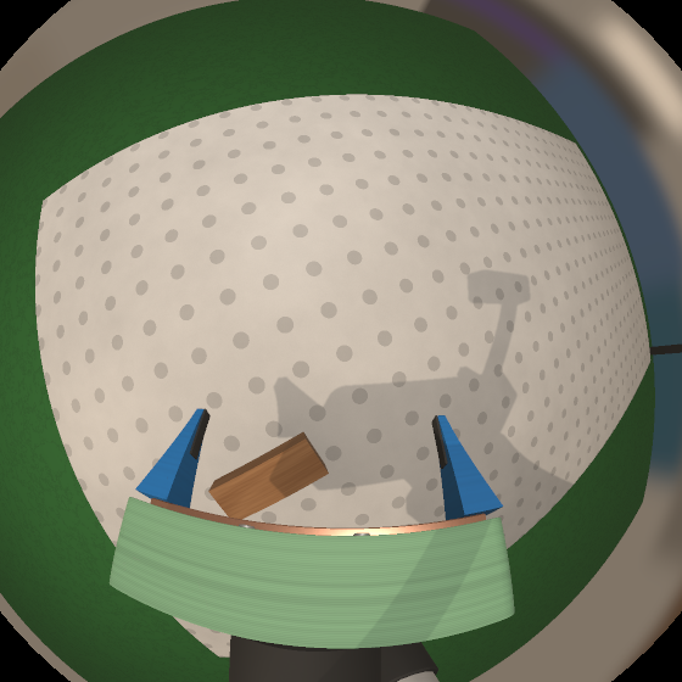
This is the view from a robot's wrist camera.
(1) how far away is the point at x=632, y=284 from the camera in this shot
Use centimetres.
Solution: roughly 31.6 centimetres
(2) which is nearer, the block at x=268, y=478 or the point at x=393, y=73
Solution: the block at x=268, y=478
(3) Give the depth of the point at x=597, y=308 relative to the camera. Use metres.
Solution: roughly 0.261 metres
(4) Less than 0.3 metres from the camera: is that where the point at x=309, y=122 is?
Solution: yes
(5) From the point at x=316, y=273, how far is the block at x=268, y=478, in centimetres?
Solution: roughly 13.8 centimetres
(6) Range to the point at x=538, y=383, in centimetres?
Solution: roughly 21.9 centimetres
